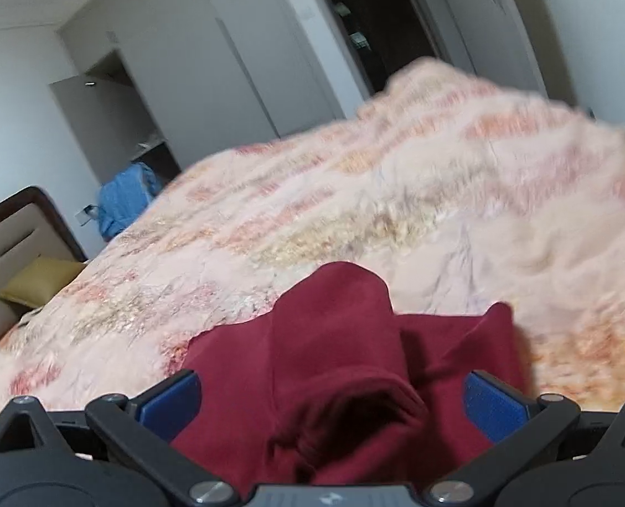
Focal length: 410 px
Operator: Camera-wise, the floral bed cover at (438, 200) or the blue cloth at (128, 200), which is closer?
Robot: the floral bed cover
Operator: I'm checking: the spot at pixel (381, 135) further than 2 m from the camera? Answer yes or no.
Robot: no
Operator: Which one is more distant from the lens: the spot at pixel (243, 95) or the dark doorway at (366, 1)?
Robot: the dark doorway at (366, 1)
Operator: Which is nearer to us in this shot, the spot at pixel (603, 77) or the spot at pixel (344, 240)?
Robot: the spot at pixel (344, 240)
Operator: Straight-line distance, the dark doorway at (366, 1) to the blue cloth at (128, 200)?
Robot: 3.05 m
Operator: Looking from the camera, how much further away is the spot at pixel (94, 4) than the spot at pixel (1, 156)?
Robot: 0.51 m
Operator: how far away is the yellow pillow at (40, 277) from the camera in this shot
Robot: 1.68 m
